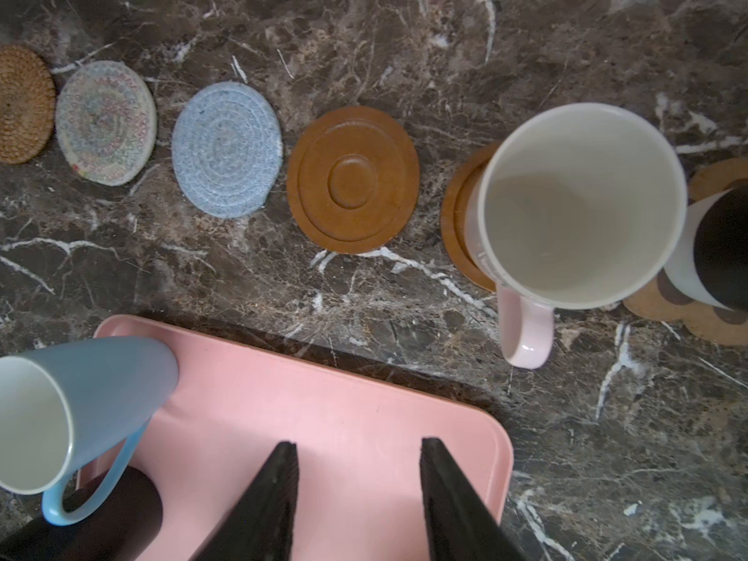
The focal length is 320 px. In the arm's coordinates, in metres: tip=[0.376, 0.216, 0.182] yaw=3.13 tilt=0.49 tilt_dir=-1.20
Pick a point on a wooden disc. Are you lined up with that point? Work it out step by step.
Wooden disc: at (352, 185)
Going straight down, the gripper lands at: (396, 339)
Error right in the picture ≈ -0.034 m
Error up in the picture ≈ 0.118 m
Picture right, in the arm's axes = (cos(yaw), sin(yaw)) = (cos(3.13), sin(3.13)) = (-1.000, 0.012)
Picture up, in the arm's axes = (-sin(yaw), cos(yaw)) = (-0.012, -1.000)
Move = error right × picture right + error up × picture up = -0.034 × (-1.000, 0.012) + 0.118 × (-0.012, -1.000) = (0.033, -0.118) m
New position = tip + move = (0.376, 0.216) + (0.033, -0.118) = (0.409, 0.098) m
Distance to move = √(0.033² + (-0.118)²) = 0.123 m
Lined up (within 0.02 m)? 0.123 ≥ 0.02, so no
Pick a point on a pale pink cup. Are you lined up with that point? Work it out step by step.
Pale pink cup: at (582, 160)
Going straight down, the gripper lands at: (396, 339)
Error right in the picture ≈ 0.101 m
Error up in the picture ≈ 0.105 m
Picture right, in the arm's axes = (cos(yaw), sin(yaw)) = (cos(3.13), sin(3.13)) = (-1.000, 0.012)
Picture up, in the arm's axes = (-sin(yaw), cos(yaw)) = (-0.012, -1.000)
Move = error right × picture right + error up × picture up = 0.101 × (-1.000, 0.012) + 0.105 × (-0.012, -1.000) = (-0.102, -0.104) m
New position = tip + move = (0.376, 0.216) + (-0.102, -0.104) = (0.274, 0.112) m
Distance to move = √((-0.102)² + (-0.104)²) = 0.146 m
Lined up (within 0.02 m)? 0.146 ≥ 0.02, so no
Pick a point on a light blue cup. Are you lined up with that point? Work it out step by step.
Light blue cup: at (34, 445)
Going straight down, the gripper lands at: (396, 339)
Error right in the picture ≈ -0.245 m
Error up in the picture ≈ -0.058 m
Picture right, in the arm's axes = (cos(yaw), sin(yaw)) = (cos(3.13), sin(3.13)) = (-1.000, 0.012)
Picture up, in the arm's axes = (-sin(yaw), cos(yaw)) = (-0.012, -1.000)
Move = error right × picture right + error up × picture up = -0.245 × (-1.000, 0.012) + (-0.058) × (-0.012, -1.000) = (0.246, 0.055) m
New position = tip + move = (0.376, 0.216) + (0.246, 0.055) = (0.622, 0.271) m
Distance to move = √(0.246² + 0.055²) = 0.252 m
Lined up (within 0.02 m)? 0.252 ≥ 0.02, so no
